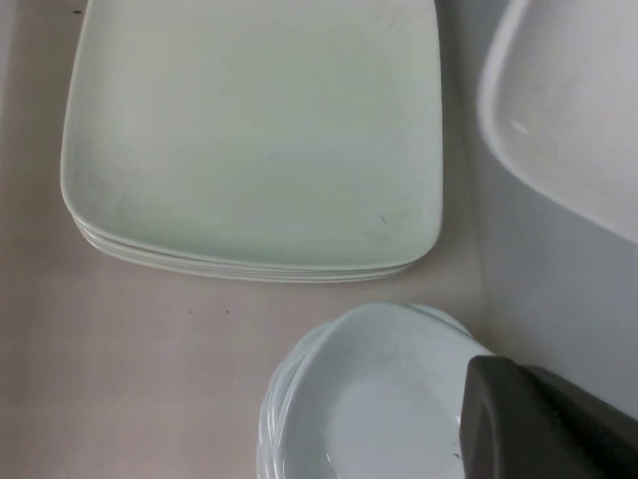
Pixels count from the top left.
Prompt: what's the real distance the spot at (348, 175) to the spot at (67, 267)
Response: 191 millimeters

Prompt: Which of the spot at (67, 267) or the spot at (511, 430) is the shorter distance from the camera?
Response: the spot at (511, 430)

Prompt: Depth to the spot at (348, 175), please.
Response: 397 millimeters

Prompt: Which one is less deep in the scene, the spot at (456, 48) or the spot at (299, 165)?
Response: the spot at (299, 165)

